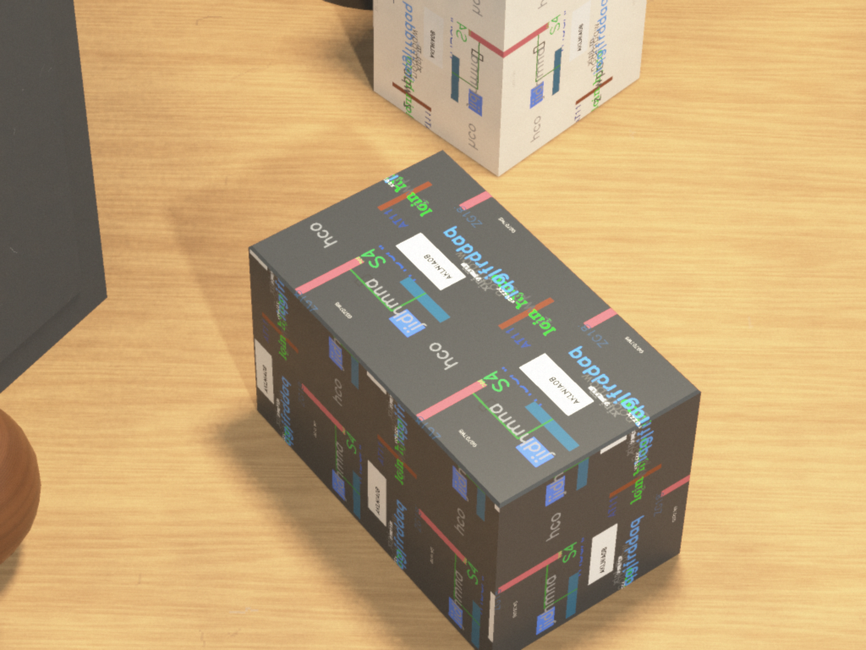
Question: Tell me how far into the scene the box at <471, 402> sits, measured from the camera. Use a full sentence.
Answer: In this image, the depth of the box at <471, 402> is roughly 28.1 inches.

Question: How long would a straight line from the box at <471, 402> to the point at <550, 645> be? Use a full sentence.
Answer: The distance from the box at <471, 402> to the point at <550, 645> is 3.2 inches.

Question: what's the real distance the point at <530, 395> to the point at <85, 198>
Use a full sentence.
Answer: Taking depth into account, the point at <530, 395> and the point at <85, 198> are 5.5 inches apart.

